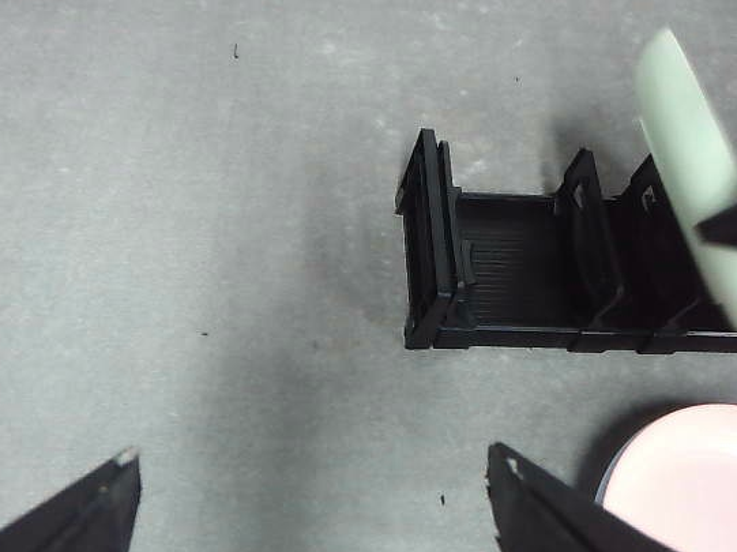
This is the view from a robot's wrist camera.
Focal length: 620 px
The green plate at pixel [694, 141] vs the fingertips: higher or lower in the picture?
higher
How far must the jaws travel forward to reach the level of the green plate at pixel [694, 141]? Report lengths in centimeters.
roughly 20.8 cm
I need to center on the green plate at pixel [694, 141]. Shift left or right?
right
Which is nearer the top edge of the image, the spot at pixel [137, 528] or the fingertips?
the fingertips
